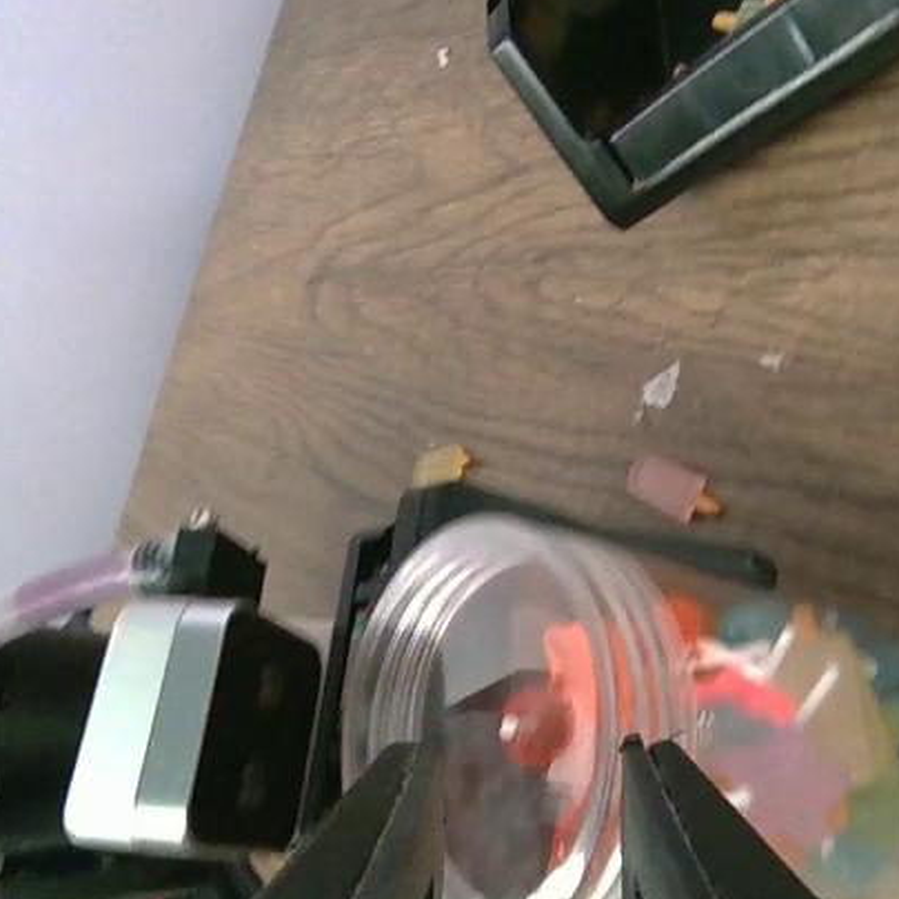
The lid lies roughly 4.6 cm from the fingertips.
